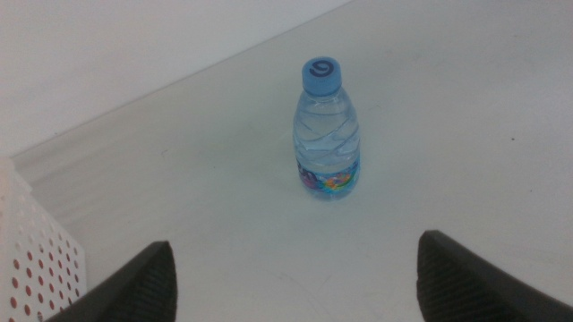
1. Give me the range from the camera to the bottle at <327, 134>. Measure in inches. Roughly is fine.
Depth: 15 inches.
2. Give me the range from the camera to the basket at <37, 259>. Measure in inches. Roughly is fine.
Depth: 14 inches.
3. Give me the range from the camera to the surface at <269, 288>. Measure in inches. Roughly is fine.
Depth: 15 inches.
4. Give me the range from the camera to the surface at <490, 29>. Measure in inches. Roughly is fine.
Depth: 22 inches.
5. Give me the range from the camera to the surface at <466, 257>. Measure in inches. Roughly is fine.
Depth: 4 inches.
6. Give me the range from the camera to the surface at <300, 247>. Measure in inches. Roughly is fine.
Depth: 16 inches.
